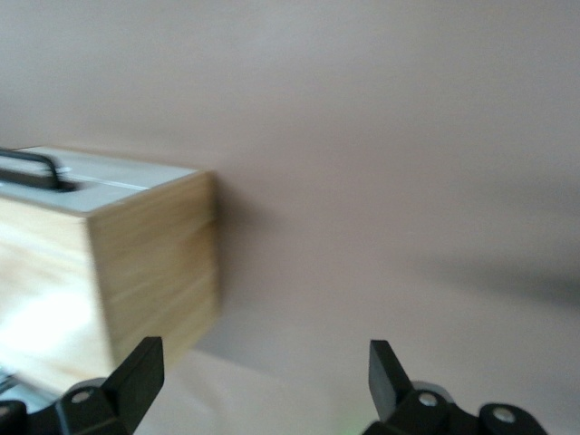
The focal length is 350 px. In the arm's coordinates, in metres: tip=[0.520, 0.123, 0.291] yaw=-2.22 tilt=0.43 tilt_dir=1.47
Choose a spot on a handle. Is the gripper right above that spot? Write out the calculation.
Handle: pixel (51, 181)
Going straight down, the gripper lands at: (368, 193)
Gap right in the image ≈ -0.313 m
Gap up in the image ≈ 0.027 m
Image right, in the arm's axes = (cos(yaw), sin(yaw)) = (cos(-2.22), sin(-2.22)) = (-0.605, -0.797)
Image up, in the arm's axes = (-sin(yaw), cos(yaw)) = (0.797, -0.605)
Move = gap right · image right + gap up · image up = -0.313 · (-0.605, -0.797) + 0.027 · (0.797, -0.605) = (0.211, 0.233) m
Goal = tip + move = (0.520, 0.123) + (0.211, 0.233) = (0.731, 0.356) m
Length of the move = √(0.211² + 0.233²) = 0.314 m
Lined up (within 0.02 m)? 0.314 ≥ 0.02, so no
